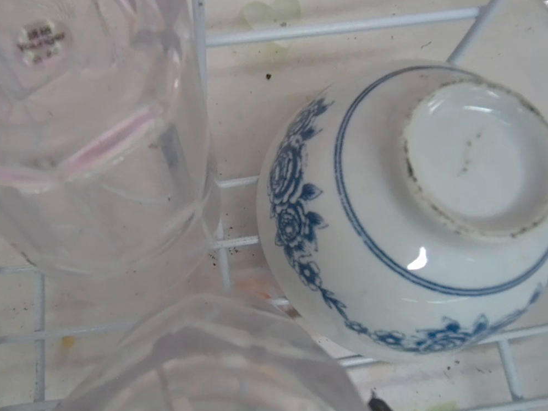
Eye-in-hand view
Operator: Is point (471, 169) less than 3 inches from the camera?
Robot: No
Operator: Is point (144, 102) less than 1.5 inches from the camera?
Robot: No
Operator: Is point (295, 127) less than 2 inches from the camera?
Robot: No
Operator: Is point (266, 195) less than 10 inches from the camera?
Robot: Yes
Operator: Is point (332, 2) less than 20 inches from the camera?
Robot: Yes
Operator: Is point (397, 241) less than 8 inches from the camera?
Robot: Yes
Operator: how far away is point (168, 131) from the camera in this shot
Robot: Roughly 3.2 inches
